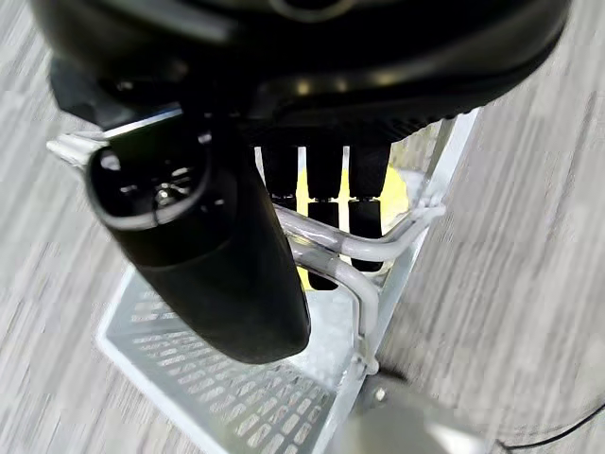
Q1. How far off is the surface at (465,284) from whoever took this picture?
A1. 22.7 in or so.

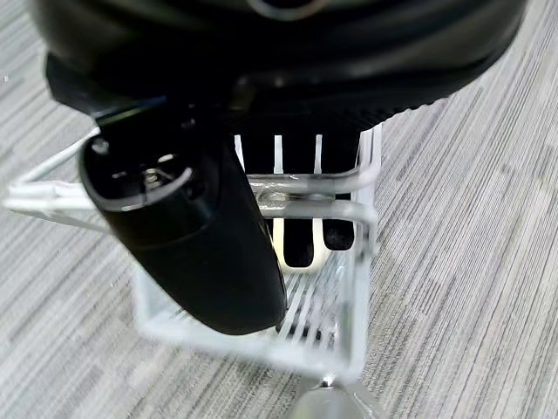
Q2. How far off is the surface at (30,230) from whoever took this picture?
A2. 29.5 in or so.

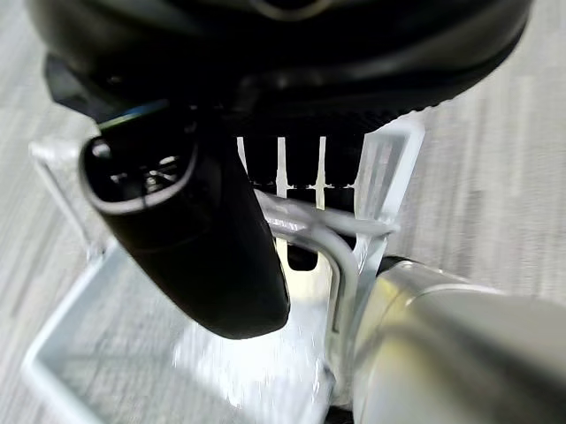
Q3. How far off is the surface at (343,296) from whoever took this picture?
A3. 6.0 in or so.

